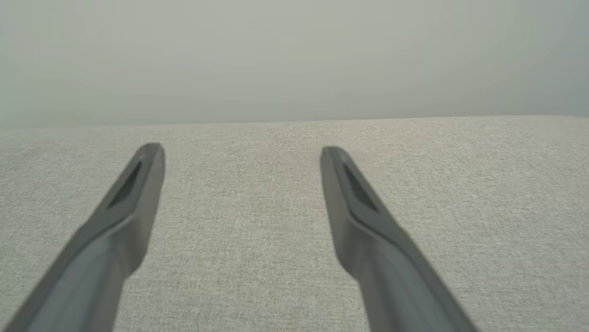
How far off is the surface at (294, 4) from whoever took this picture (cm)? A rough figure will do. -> It's roughly 58 cm from the lens.
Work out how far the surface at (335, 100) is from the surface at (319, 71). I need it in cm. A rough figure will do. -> They're about 6 cm apart.
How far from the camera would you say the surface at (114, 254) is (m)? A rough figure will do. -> 0.08 m from the camera.
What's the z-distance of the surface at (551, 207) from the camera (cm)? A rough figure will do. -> I'd say 34 cm.
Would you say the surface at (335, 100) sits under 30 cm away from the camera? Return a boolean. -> False
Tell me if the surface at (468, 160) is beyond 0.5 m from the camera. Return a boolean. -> False
